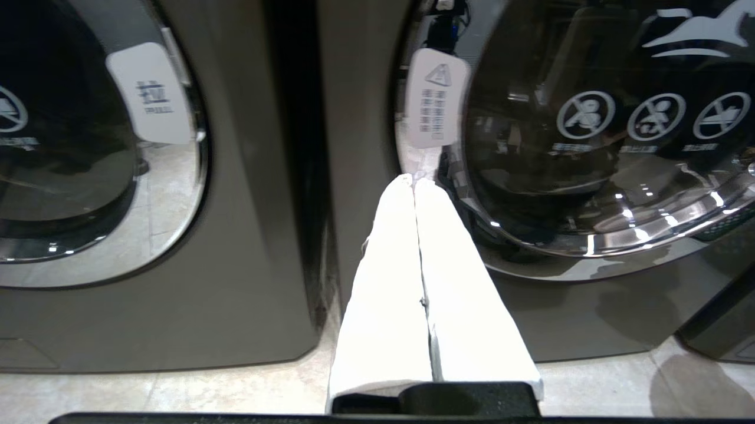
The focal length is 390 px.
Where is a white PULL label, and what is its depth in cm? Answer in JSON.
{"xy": [140, 66], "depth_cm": 34.2}
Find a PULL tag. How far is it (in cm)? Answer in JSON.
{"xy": [439, 71], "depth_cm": 34.5}
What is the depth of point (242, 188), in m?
0.448
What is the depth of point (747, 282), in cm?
67.0
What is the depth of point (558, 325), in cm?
67.8
